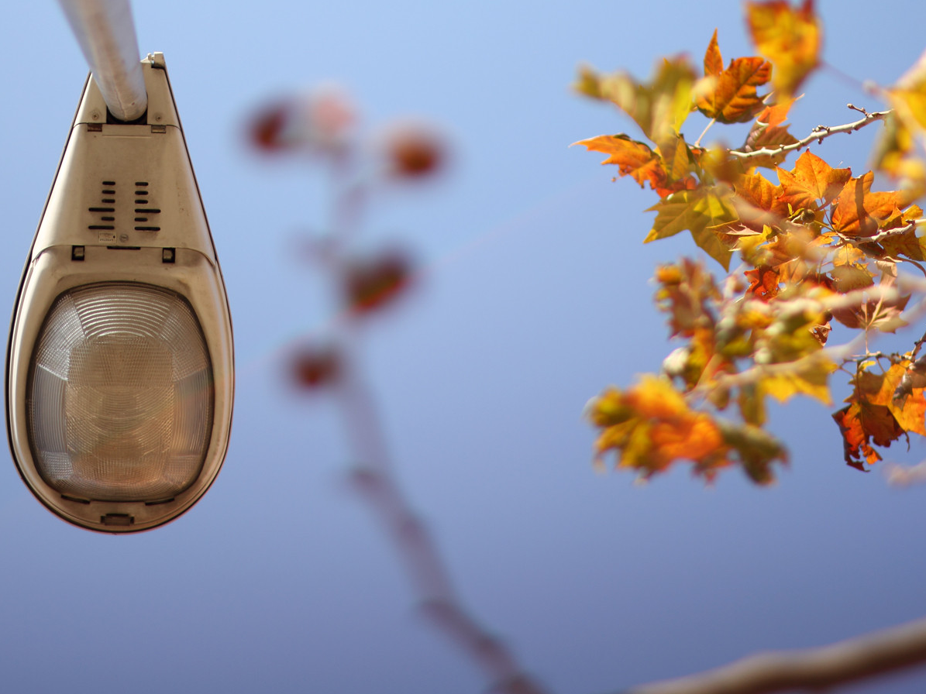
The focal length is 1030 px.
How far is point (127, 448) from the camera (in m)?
1.472
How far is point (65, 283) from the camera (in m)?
1.426
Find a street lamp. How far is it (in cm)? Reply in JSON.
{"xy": [121, 325], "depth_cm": 142.4}
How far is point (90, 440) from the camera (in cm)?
146.2
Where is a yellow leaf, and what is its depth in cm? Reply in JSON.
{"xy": [646, 97], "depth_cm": 114.7}
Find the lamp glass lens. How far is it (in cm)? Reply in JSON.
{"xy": [121, 393], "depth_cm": 144.3}
